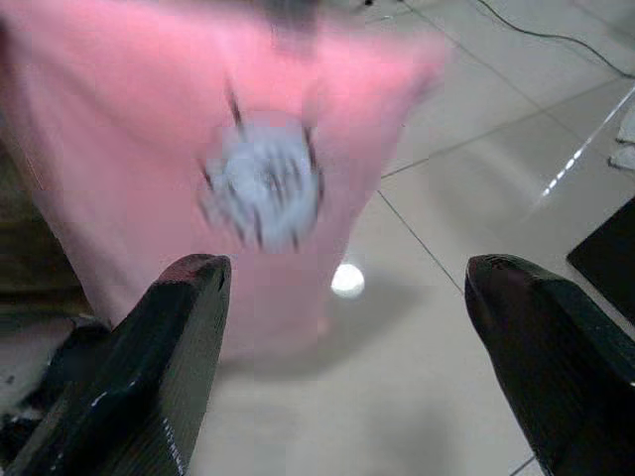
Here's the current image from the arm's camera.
Input: I want to know how far the spot at pixel (471, 277) is from the camera. Answer in cm. Round it. Tell me briefly.
Output: Maybe 10cm.
Input: Which sits closer to the camera, the spot at pixel (91, 323) or the spot at pixel (515, 220), in this frame? Tell me briefly.
Output: The spot at pixel (91, 323) is closer to the camera.
Input: Let me know the depth of the spot at pixel (347, 382). Answer in cm. Round it. Tell me briefly.
Output: It's about 63cm away.
Input: Need to know the nearer one: the spot at pixel (429, 276) or the spot at pixel (346, 399). Tell me briefly.
Output: Should be the spot at pixel (346, 399).
Input: So how far away from us is the spot at pixel (551, 143) in this picture? Answer in cm. Round it. Tell me briefly.
Output: Looks like 95cm.
Input: What distance is there between the spot at pixel (471, 277) and the spot at pixel (551, 143)? Answer in cm. Round it. Tell me briefly.
Output: Approximately 102cm.
